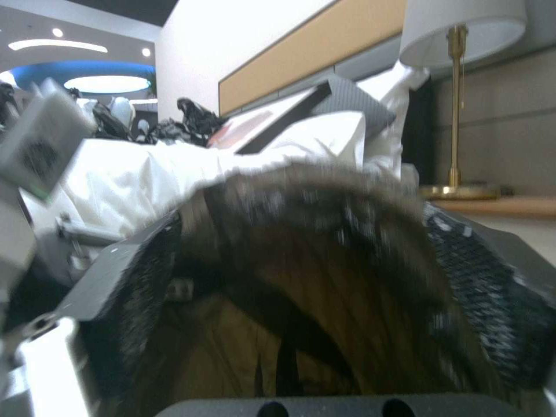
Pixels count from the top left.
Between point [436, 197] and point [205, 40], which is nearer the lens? Point [436, 197].
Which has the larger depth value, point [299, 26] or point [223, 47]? Point [223, 47].
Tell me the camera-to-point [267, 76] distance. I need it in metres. 1.61 metres.
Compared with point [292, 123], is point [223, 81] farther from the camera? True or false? True.
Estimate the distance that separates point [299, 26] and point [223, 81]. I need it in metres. 0.79 metres.
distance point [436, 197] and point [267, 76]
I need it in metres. 1.14 metres.
